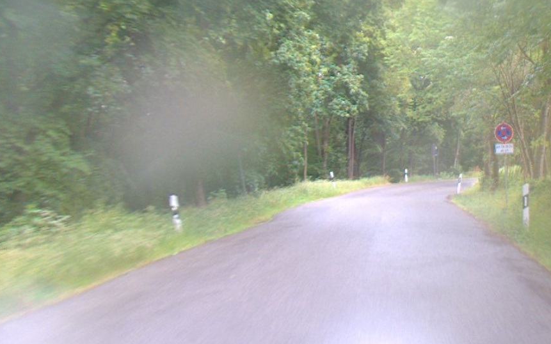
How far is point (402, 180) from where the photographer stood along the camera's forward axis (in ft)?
258

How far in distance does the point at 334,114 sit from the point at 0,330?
67.1 meters

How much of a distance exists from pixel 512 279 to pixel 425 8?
39.6m

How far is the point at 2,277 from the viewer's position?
36.9ft

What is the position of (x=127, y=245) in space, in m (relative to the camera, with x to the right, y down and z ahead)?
(-2.22, 1.06, 15.91)

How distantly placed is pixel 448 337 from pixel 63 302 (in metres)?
5.67

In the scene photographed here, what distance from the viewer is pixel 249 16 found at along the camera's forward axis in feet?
97.8

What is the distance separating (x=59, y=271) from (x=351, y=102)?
57070 millimetres

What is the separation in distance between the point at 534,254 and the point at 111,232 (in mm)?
6674

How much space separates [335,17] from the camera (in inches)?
1292

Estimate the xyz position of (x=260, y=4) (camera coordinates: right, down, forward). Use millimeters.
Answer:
(-416, -4660, 30174)

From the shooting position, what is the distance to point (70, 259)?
565 inches

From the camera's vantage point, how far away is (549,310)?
10247mm

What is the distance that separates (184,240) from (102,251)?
5.21 metres

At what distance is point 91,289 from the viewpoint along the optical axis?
45.9 ft

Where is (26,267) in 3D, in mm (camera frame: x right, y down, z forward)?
(-2896, 1066, 12504)

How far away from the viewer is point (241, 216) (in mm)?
27748

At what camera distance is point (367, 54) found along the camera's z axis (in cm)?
7126
